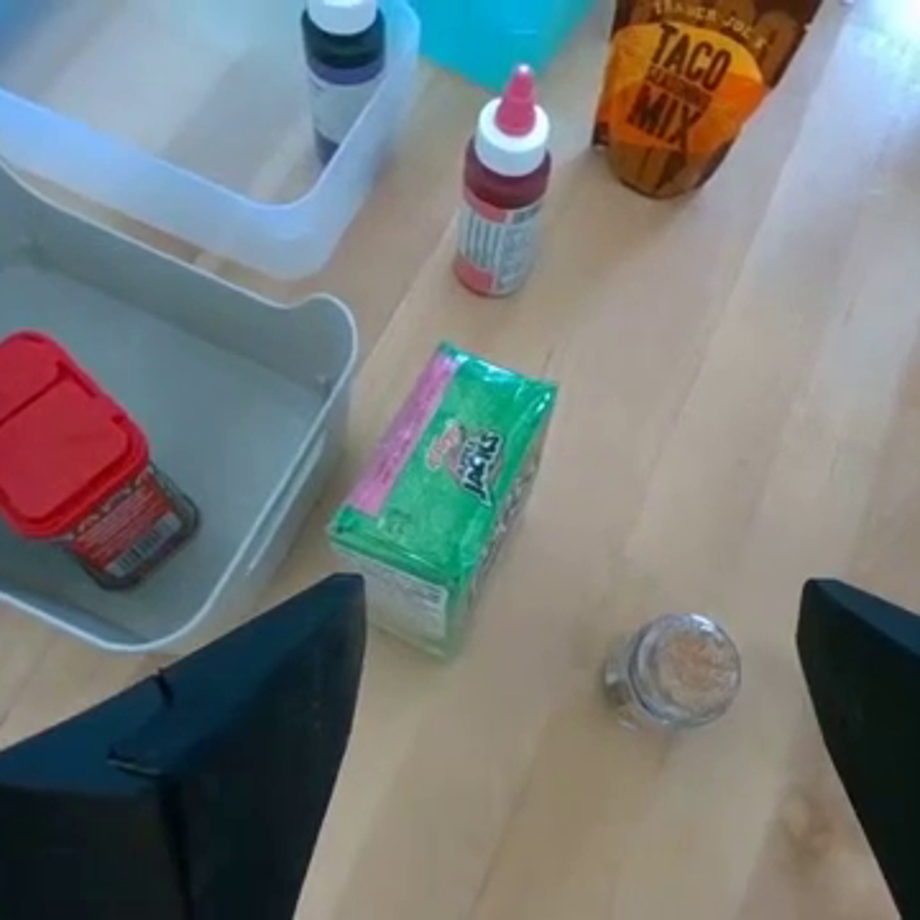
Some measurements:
Q1. If I drag the red-capped bottle @ (509, 162) straight toward the red-lidded jar @ (26, 425), which way does it move in the image, left or right?
A. right
B. left
A1. B

Q2. To check whether a tray fits between them, you run a ruler from the red-capped bottle @ (509, 162) toward the taco-mix pouch @ (704, 52). Which way in the picture does it point, right or left?
A. right
B. left
A2. A

Q3. Once the picture is rotated 180 degrees, which would have the larger top-origin y pixel value, the red-lidded jar @ (26, 425) or the taco-mix pouch @ (704, 52)?
A. the taco-mix pouch
B. the red-lidded jar
A3. A

Q4. Is the gripper's left side, from the camera's view, the side facing the taco-mix pouch @ (704, 52)?
A. no
B. yes
A4. A

Q5. Moving the red-lidded jar @ (26, 425) the least distance sideways to touch a side border, which border, right or left, would it touch?
A. right
B. left
A5. B

